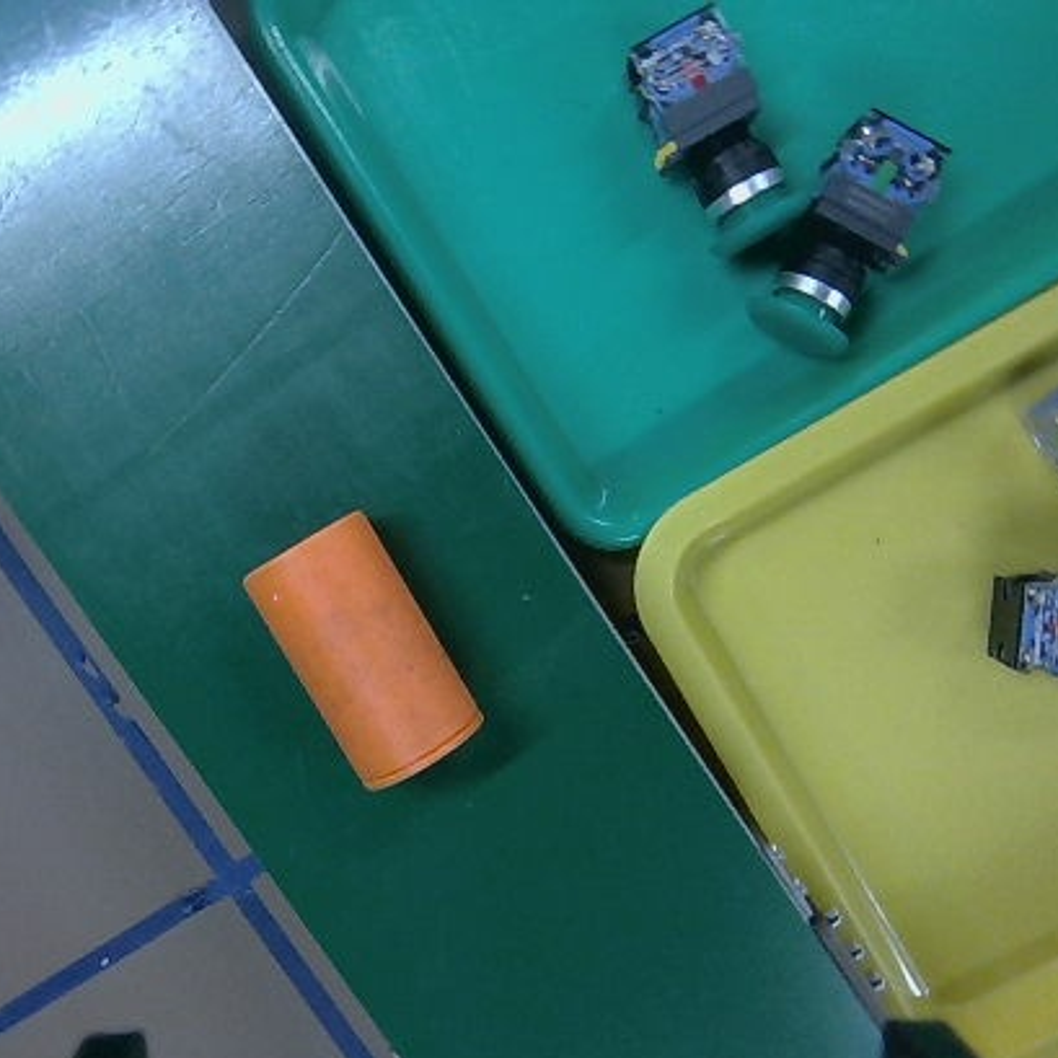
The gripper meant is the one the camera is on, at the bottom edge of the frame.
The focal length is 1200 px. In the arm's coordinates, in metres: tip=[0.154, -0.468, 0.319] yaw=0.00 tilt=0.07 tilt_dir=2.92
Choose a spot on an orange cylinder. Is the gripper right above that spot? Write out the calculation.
Orange cylinder: at (342, 614)
Going straight down, the gripper lands at: (504, 717)
Gap right in the image ≈ -0.050 m
Gap up in the image ≈ 0.040 m
Image right, in the arm's axes = (cos(yaw), sin(yaw)) = (cos(0.00), sin(0.00)) = (1.000, 0.000)
Image up, in the arm's axes = (-sin(yaw), cos(yaw)) = (0.000, 1.000)
Move = gap right · image right + gap up · image up = -0.050 · (1.000, 0.000) + 0.040 · (0.000, 1.000) = (-0.050, 0.040) m
Target = tip + move = (0.154, -0.468) + (-0.050, 0.040) = (0.104, -0.428) m
Distance to move = √((-0.050)² + 0.040²) = 0.064 m
Lined up (within 0.02 m)? 0.064 ≥ 0.02, so no
